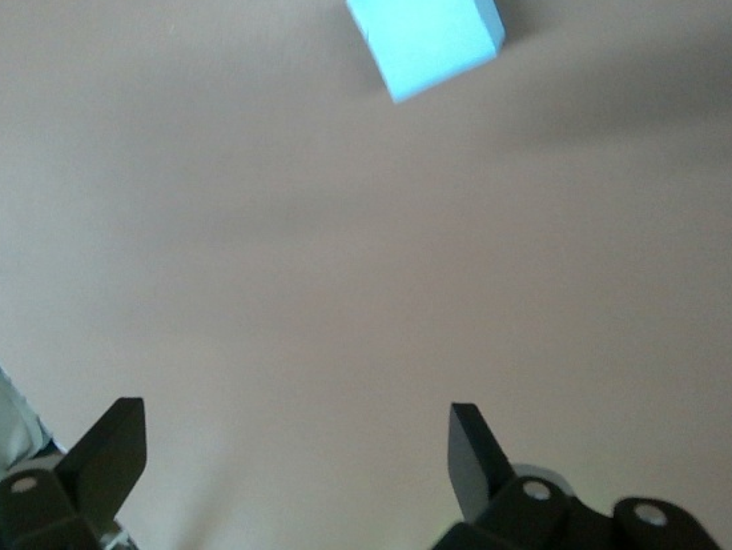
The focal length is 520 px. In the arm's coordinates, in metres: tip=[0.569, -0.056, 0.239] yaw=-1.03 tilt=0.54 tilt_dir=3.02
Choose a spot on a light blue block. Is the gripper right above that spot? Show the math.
Light blue block: at (427, 20)
Spot straight below the gripper: (432, 166)
Offset right in the picture: about 0.000 m
Offset up in the picture: about 0.101 m
Picture right, in the arm's axes = (cos(yaw), sin(yaw)) = (cos(-1.03), sin(-1.03)) = (0.515, -0.857)
Picture up, in the arm's axes = (-sin(yaw), cos(yaw)) = (0.857, 0.515)
Move = offset right * picture right + offset up * picture up = 0.000 * (0.515, -0.857) + 0.101 * (0.857, 0.515) = (0.087, 0.052) m
New position = tip + move = (0.569, -0.056) + (0.087, 0.052) = (0.656, -0.004) m
Length of the move = sqrt(0.087^2 + 0.052^2) = 0.101 m
Lined up (within 0.02 m)? 0.101 >= 0.02, so no
